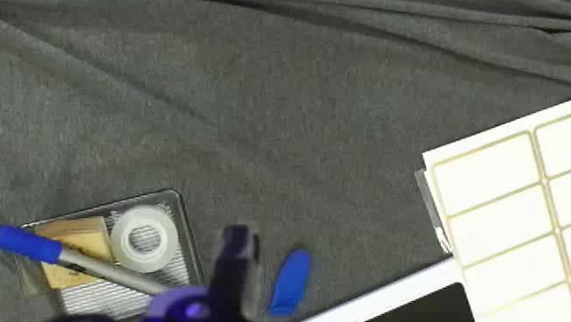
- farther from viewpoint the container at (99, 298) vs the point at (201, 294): the container at (99, 298)
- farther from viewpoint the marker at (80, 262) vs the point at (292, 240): the point at (292, 240)
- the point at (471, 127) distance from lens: 58.0 cm
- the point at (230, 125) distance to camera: 54.4 cm
